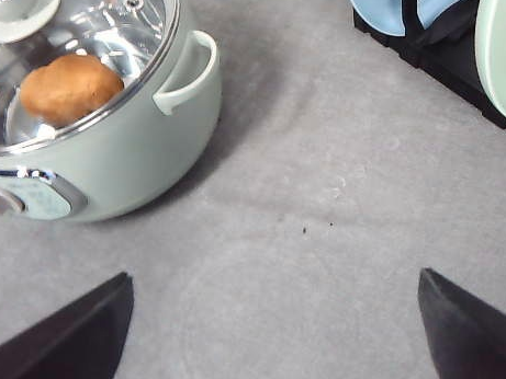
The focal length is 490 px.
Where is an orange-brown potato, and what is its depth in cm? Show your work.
Pixel: (65, 90)
Opposite edges: (26, 110), (107, 68)
Span in the image = √((107 − 26)² + (110 − 68)²) = 91 px
Actual span ≈ 8.4 cm
Depth = focal length × actual span ÷ span in the image = 490 × 8.4 ÷ 91 = 45.2 cm
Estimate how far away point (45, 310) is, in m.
0.44
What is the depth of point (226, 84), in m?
0.54
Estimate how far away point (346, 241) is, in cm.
41.9
